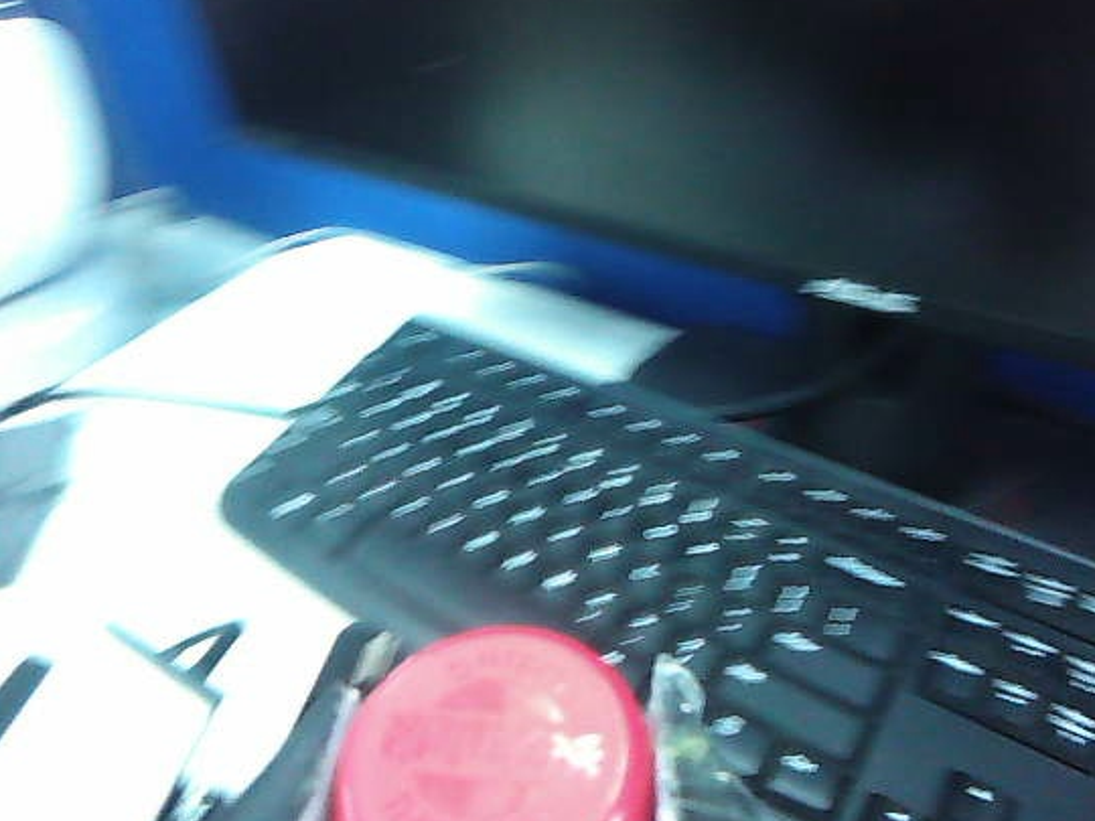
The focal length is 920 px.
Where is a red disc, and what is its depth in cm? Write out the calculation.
Location: (493, 732)
Endpoints: (347, 726), (649, 726)
Span in the image = 649 - 347 = 302 px
Physical span ≈ 2.9 cm
Distance = focal length · physical span / span in the image = 920 · 2.9 / 302 = 8.8 cm
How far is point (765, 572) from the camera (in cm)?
35.2
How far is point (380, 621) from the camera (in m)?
0.360
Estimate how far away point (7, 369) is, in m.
0.542
